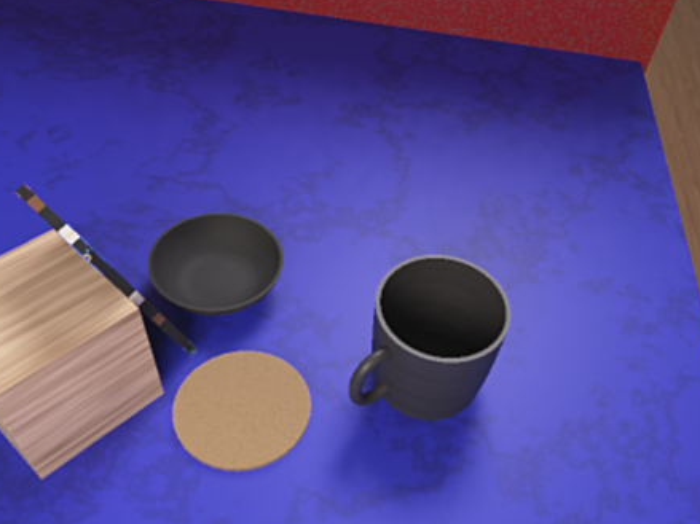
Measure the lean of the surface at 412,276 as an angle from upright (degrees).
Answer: 1
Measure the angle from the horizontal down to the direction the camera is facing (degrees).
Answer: 48
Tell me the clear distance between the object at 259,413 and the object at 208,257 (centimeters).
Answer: 3.1
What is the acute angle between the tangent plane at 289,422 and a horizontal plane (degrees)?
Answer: 0
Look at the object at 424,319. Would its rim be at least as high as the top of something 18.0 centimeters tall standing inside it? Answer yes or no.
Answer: no
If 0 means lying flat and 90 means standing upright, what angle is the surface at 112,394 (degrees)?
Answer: 90
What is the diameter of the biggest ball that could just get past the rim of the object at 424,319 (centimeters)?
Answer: 9.2
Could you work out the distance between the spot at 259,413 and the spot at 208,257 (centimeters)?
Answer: 16.5
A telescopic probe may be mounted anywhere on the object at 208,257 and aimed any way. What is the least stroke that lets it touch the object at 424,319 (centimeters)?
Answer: 9.2
